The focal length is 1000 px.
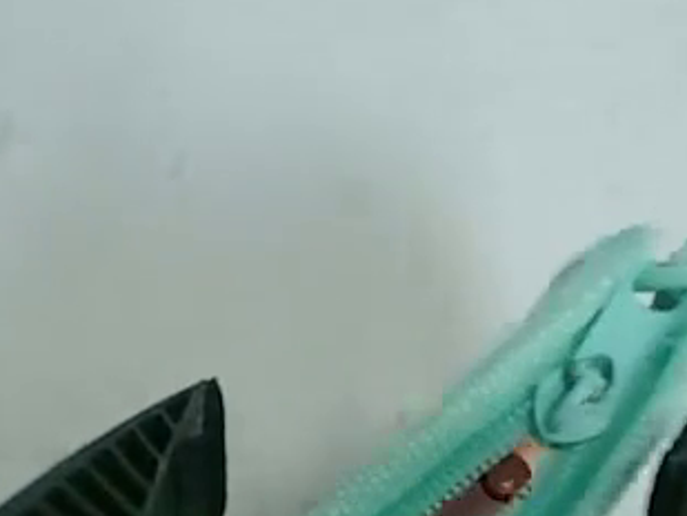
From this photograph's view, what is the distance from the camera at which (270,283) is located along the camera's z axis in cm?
35.7

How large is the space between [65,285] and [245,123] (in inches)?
3.63

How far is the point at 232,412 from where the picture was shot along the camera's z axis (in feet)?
1.13

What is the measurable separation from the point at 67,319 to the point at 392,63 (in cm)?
15.5

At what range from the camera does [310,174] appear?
1.206 ft

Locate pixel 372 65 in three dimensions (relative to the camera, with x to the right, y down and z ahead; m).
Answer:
(0.011, -0.072, 0.376)

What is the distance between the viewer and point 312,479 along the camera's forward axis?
333 mm

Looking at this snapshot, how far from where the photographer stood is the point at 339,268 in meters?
0.35

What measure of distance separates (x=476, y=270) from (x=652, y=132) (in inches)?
2.95

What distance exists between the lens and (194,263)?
366 millimetres

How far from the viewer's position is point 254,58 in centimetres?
38.8

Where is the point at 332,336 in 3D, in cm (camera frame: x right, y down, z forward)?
(-0.4, 2.7, 34.6)

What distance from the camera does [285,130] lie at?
1.232ft

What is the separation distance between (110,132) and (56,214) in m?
0.04

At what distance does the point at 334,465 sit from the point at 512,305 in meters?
0.08

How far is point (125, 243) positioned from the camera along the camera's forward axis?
0.38 metres

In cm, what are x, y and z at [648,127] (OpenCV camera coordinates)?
(10.3, -4.4, 34.6)

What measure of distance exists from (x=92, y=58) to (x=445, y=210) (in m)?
0.16
